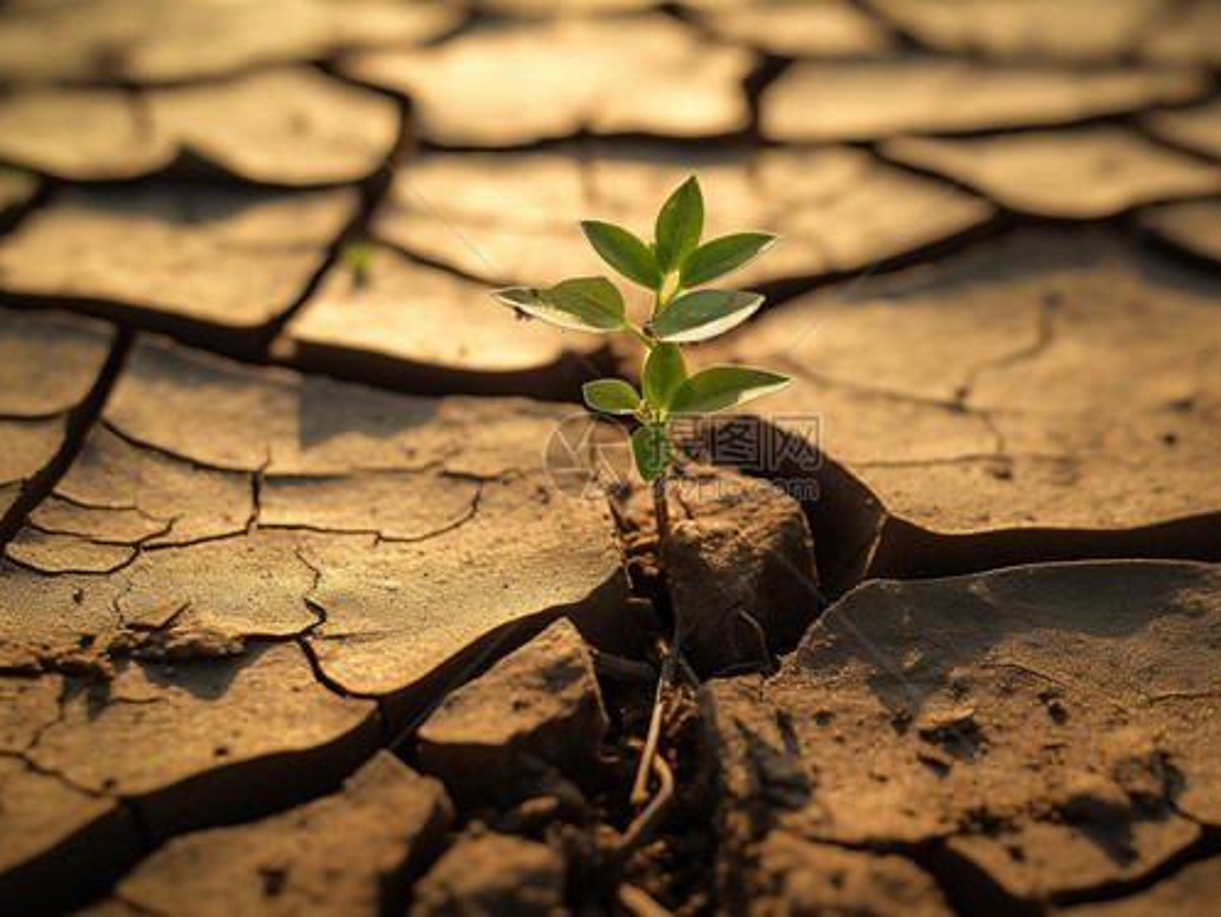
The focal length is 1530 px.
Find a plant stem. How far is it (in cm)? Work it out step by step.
Pixel: (660, 521)
Edges: (660, 474), (663, 574)
Span in the image = √((663 - 660)² + (574 - 474)²) = 100 px
Real span ≈ 2.2 cm
Depth = focal length · real span / span in the image = 1530 · 2.2 / 100 = 33.7 cm
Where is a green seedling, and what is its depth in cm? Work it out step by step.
Pixel: (663, 327)
Edges: (665, 535), (673, 192)
Span in the image = √((673 - 665)² + (535 - 192)²) = 343 px
Real span ≈ 7.2 cm
Depth = focal length · real span / span in the image = 1530 · 7.2 / 343 = 32.1 cm
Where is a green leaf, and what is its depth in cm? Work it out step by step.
Pixel: (572, 305)
Edges: (491, 295), (623, 310)
Span in the image = √((623 - 491)² + (310 - 295)²) = 133 px
Real span ≈ 2.8 cm
Depth = focal length · real span / span in the image = 1530 · 2.8 / 133 = 32.2 cm
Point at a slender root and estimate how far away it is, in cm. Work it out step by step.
Pixel: (653, 731)
Edges: (636, 807), (670, 653)
Span in the image = √((670 - 636)² + (807 - 653)²) = 158 px
Real span ≈ 3.0 cm
Depth = focal length · real span / span in the image = 1530 · 3.0 / 158 = 29.1 cm
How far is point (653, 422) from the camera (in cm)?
32.7
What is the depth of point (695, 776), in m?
0.295
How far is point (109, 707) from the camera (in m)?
0.295
